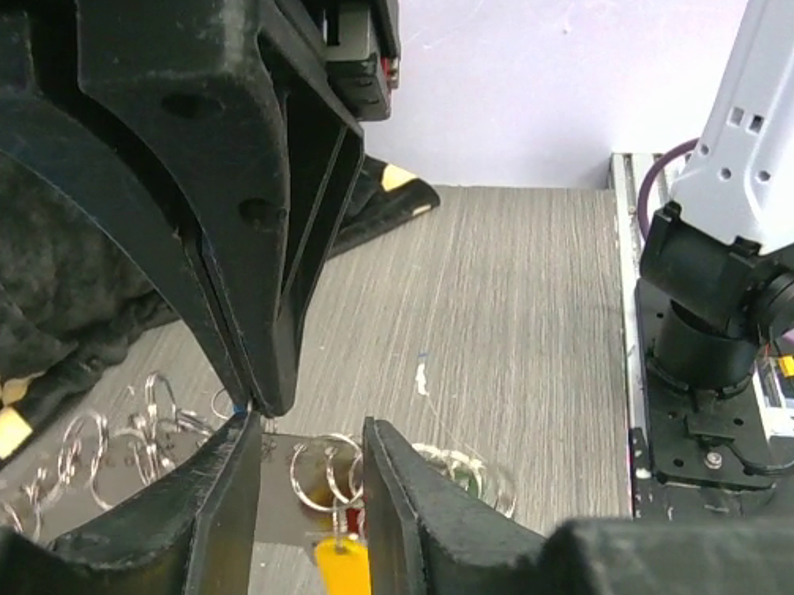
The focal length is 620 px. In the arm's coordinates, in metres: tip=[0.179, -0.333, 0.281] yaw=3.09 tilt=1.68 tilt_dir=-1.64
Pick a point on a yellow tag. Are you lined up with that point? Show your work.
Yellow tag: at (343, 559)
Spot straight below the gripper: (308, 426)
Offset right in the picture ≈ 0.002 m
Offset up in the picture ≈ -0.010 m
Picture right, in the arm's axes = (cos(yaw), sin(yaw)) = (cos(3.09), sin(3.09)) = (-0.999, 0.052)
Picture up, in the arm's axes = (-sin(yaw), cos(yaw)) = (-0.052, -0.999)
Move = offset right · picture right + offset up · picture up = 0.002 · (-0.999, 0.052) + (-0.010) · (-0.052, -0.999) = (-0.001, 0.010) m
New position = tip + move = (0.179, -0.333) + (-0.001, 0.010) = (0.178, -0.323) m
Length of the move = √((-0.001)² + 0.010²) = 0.010 m
Lined up (within 0.02 m)? 0.010 < 0.02, so yes
